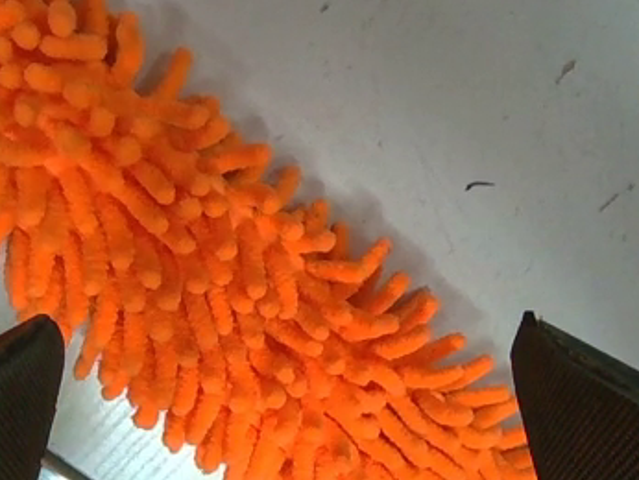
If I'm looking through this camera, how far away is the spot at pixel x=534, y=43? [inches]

10.9 in

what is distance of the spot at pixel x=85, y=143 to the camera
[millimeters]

211 mm

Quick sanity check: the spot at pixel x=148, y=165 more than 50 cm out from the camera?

no

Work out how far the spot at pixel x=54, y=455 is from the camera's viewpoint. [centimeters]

26.3 cm

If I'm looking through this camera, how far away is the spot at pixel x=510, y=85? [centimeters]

27.8 cm

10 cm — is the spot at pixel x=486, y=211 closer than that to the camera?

no

